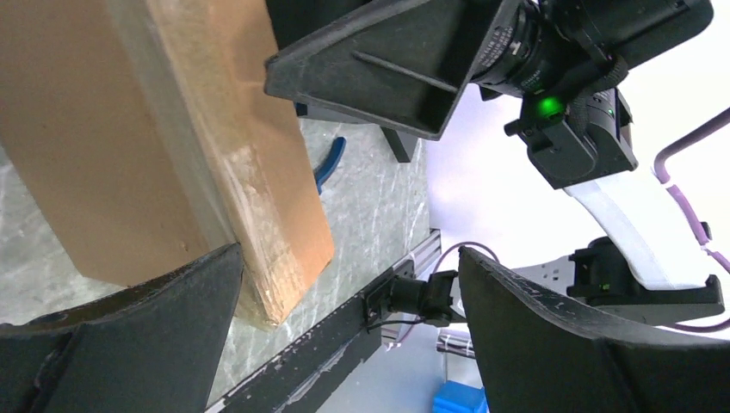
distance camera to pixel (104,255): 22.7 cm
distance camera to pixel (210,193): 14.5 cm
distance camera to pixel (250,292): 16.0 cm
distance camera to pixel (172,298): 9.6 cm
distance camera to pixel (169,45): 11.9 cm
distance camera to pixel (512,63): 21.5 cm
